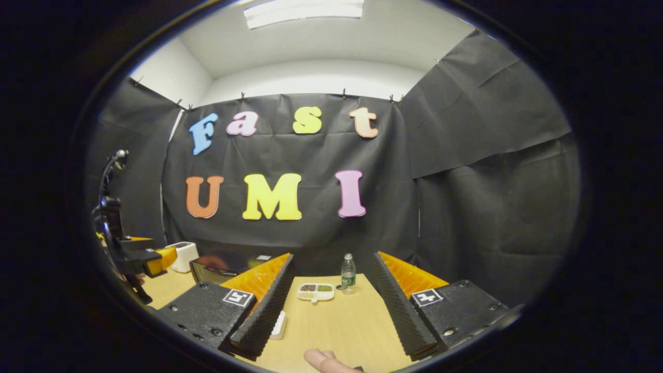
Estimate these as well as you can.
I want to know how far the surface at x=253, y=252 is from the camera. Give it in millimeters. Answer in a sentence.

In camera coordinates, the surface at x=253, y=252 has a depth of 859 millimetres.

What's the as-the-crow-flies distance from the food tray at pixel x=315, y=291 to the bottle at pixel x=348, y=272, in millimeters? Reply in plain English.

Straight-line distance, the food tray at pixel x=315, y=291 to the bottle at pixel x=348, y=272: 183 millimetres.

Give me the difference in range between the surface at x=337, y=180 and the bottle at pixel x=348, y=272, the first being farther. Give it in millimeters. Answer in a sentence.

Along the viewing axis, the surface at x=337, y=180 lies beyond the bottle at pixel x=348, y=272 by 381 millimetres.

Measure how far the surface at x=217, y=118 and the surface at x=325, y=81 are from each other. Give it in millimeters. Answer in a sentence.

A string stretched from the surface at x=217, y=118 to the surface at x=325, y=81 would measure 932 millimetres.

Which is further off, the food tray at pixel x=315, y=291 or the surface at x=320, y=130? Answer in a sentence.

Depth comparison of the food tray at pixel x=315, y=291 and the surface at x=320, y=130: the farther is the surface at x=320, y=130.

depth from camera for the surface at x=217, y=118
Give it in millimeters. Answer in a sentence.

The distance between the camera and the surface at x=217, y=118 comes out to 877 millimetres.

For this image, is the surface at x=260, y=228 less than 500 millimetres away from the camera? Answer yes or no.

no

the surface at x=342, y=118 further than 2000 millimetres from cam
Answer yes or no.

no

